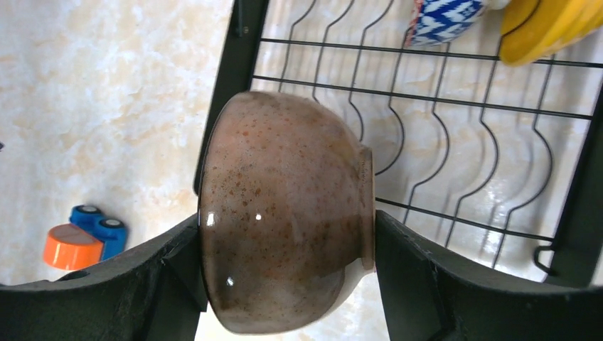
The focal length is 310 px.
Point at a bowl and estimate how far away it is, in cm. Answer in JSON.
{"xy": [287, 195], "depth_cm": 10.3}
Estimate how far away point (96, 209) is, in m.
0.42
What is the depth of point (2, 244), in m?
0.51
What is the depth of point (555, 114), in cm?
23.3
